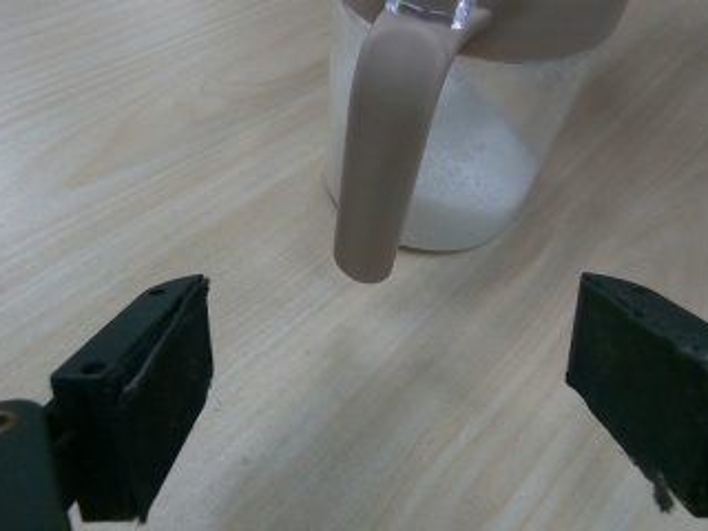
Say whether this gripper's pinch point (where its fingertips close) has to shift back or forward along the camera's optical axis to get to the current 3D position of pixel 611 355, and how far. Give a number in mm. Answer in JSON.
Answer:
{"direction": "back", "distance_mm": 32}

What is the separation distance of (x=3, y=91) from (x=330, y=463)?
0.708ft

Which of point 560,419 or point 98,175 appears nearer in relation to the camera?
point 560,419

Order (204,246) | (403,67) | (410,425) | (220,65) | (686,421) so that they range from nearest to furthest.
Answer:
1. (686,421)
2. (403,67)
3. (410,425)
4. (204,246)
5. (220,65)

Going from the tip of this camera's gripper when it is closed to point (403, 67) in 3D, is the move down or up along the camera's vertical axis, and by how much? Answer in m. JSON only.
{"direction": "up", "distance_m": 0.047}

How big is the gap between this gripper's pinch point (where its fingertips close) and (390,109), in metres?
0.042

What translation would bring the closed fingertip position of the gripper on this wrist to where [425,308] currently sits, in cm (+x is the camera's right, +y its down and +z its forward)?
(1.4, 0.7, 4.7)

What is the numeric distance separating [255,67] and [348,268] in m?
0.152

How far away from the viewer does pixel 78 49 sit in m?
0.237

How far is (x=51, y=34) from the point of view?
0.243 meters

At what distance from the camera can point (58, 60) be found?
0.230 metres

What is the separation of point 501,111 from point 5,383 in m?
0.156

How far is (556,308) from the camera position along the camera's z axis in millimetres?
165

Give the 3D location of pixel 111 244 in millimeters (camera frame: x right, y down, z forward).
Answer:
(-84, -7, 166)

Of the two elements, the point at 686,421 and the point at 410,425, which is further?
the point at 410,425

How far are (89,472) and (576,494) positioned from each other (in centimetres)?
11.9

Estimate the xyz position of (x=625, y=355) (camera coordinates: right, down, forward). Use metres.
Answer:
(0.044, 0.015, 0.078)

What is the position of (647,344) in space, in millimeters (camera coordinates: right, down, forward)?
(45, 12, 73)

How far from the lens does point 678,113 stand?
0.247 meters

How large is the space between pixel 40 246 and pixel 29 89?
0.097 metres

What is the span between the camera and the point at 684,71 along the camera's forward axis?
0.275m

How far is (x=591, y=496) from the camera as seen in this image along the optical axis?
128mm

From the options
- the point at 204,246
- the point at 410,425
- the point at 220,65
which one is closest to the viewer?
the point at 410,425

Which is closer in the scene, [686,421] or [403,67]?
[686,421]

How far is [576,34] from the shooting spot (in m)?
0.111

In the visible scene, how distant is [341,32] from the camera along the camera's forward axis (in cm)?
13.6

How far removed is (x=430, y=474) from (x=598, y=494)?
0.150 feet
